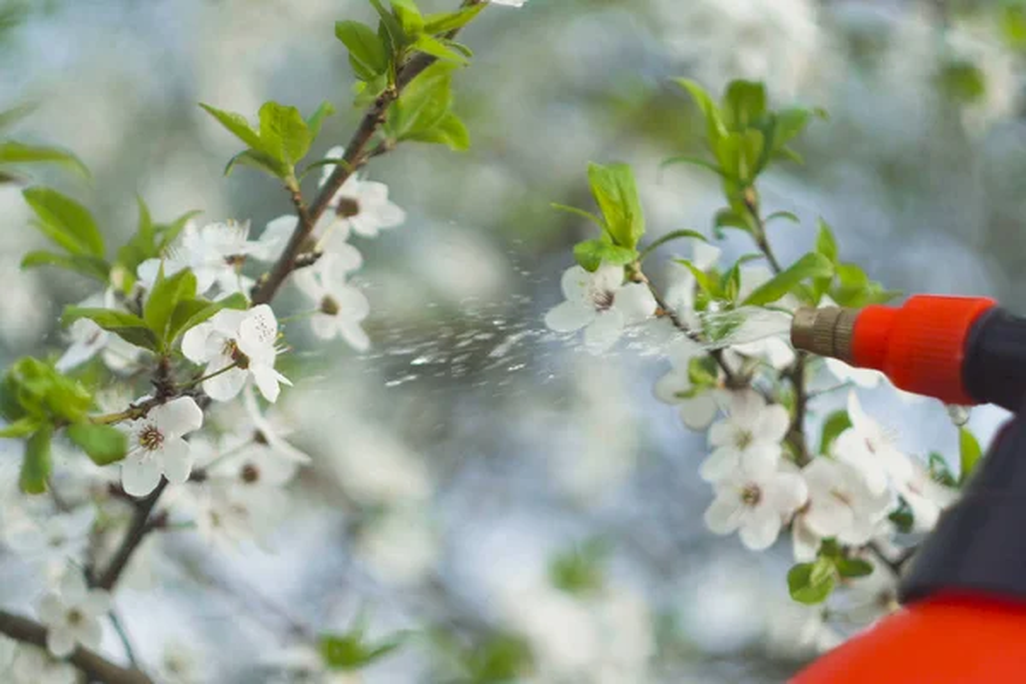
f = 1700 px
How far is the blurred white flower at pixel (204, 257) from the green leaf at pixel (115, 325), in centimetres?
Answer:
~5.3 centimetres.
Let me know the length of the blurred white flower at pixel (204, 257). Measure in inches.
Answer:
~1.1 inches.
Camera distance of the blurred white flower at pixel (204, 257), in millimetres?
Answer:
~415 millimetres.
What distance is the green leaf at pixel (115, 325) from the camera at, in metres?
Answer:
~0.365 metres.
